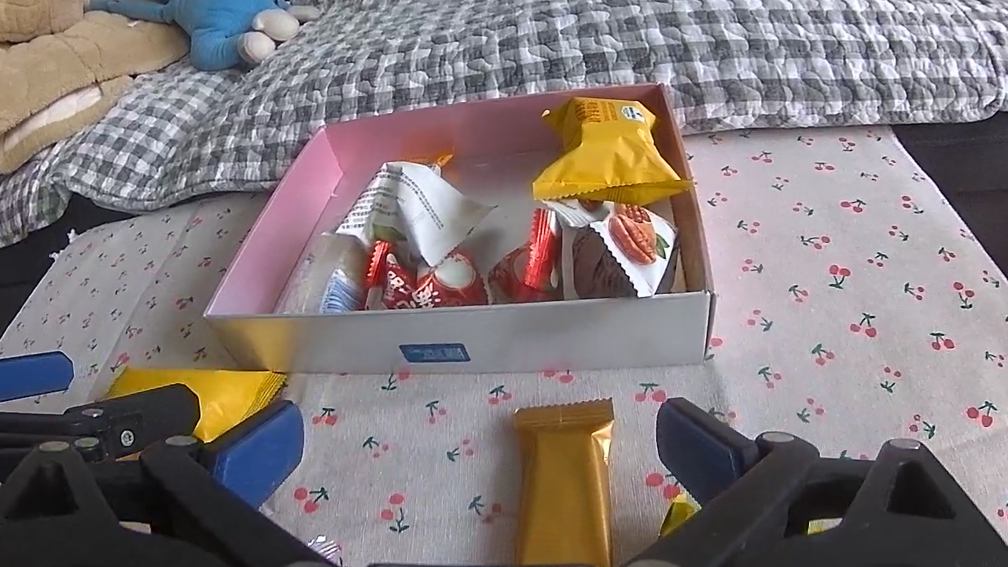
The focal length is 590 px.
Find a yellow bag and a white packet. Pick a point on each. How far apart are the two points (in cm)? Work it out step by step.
Yellow bag: at (612, 159), depth ≈ 26.9 cm
White packet: at (407, 205), depth ≈ 30.1 cm
Gap across the image ≈ 10.2 cm
Depth gap = 30.1 - 26.9 = 3.2 cm
Straight-line distance = √(gap across the image² + depth gap²) = √(10.2² + 3.2²) = 10.7 cm
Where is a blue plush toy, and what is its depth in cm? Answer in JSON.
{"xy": [233, 23], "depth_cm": 70.0}
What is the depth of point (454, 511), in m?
0.223
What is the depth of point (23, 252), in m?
0.618
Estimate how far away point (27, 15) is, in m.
0.650
